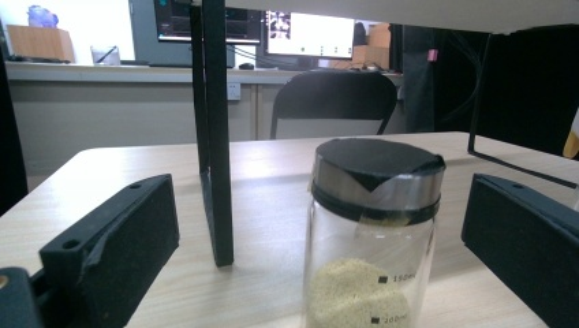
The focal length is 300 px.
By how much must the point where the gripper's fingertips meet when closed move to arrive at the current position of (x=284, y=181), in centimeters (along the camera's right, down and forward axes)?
(-1.7, 1.4, 26.7)

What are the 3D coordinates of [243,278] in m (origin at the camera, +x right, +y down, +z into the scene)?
(-0.032, 0.080, 0.207)

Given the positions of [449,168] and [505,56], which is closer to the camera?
[449,168]

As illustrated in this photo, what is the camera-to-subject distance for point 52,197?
0.32m

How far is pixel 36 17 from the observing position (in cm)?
335.9

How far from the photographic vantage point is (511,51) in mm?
1291

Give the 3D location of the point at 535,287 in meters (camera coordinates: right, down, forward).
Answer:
(0.057, 0.029, 0.069)

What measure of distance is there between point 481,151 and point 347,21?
1565mm

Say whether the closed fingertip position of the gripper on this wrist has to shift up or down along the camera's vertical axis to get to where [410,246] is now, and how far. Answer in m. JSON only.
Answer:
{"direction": "down", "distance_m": 0.025}

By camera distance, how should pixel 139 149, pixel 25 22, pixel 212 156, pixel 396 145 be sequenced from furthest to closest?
pixel 25 22, pixel 139 149, pixel 212 156, pixel 396 145

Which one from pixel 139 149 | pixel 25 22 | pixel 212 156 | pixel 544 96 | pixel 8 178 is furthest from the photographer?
pixel 25 22

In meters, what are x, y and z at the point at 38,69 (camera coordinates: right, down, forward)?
(-1.037, -0.392, 1.213)

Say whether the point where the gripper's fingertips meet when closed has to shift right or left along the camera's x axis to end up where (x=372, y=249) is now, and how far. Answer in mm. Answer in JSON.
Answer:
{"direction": "right", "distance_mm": 22}

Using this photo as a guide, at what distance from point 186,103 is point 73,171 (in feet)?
3.70

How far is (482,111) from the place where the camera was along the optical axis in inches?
55.51

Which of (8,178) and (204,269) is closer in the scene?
(204,269)

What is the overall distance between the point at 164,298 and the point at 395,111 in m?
1.79

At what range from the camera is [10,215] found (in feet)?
0.91

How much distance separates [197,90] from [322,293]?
296 millimetres

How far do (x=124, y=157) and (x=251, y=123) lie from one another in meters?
1.17

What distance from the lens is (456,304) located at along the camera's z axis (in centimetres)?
19.1

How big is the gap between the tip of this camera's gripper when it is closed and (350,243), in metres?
0.03

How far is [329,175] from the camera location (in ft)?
0.39

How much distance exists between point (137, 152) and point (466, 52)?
153.7 centimetres

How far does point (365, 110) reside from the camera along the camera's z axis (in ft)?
3.46

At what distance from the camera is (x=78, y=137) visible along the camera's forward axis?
4.409ft

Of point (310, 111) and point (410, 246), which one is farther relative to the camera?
point (310, 111)
